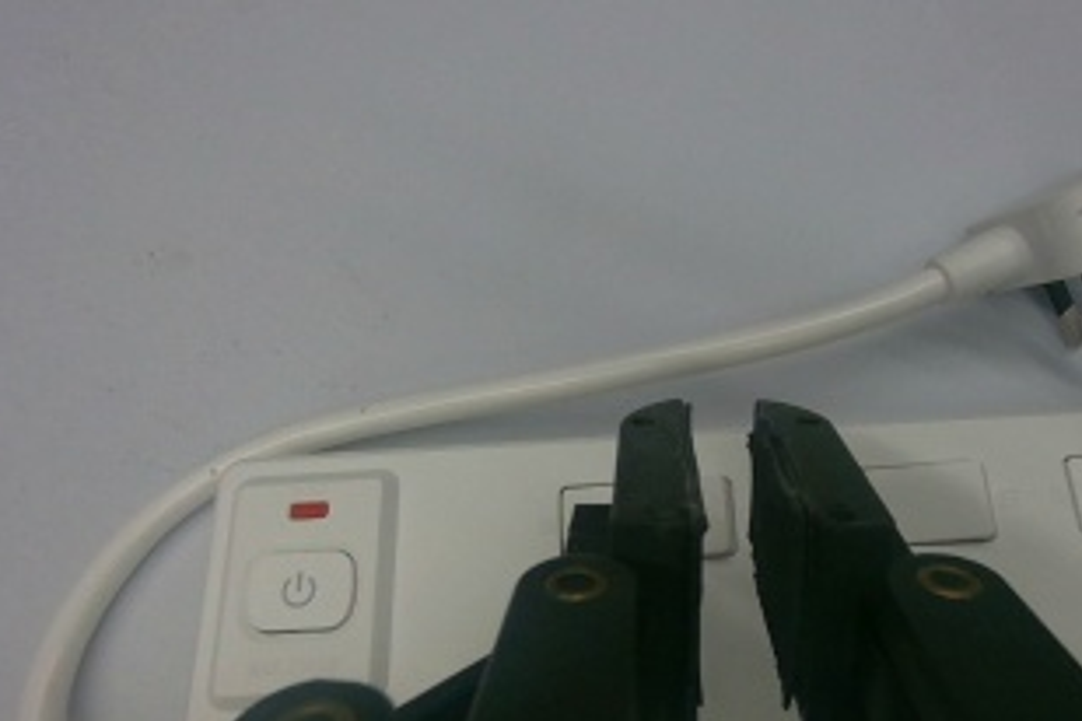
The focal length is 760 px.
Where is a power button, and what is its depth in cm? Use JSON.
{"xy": [302, 582], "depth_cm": 12.7}
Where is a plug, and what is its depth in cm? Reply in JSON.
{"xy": [1080, 232], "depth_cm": 13.8}
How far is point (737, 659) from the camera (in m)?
0.120
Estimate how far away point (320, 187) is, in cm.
18.8
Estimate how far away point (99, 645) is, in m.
0.149
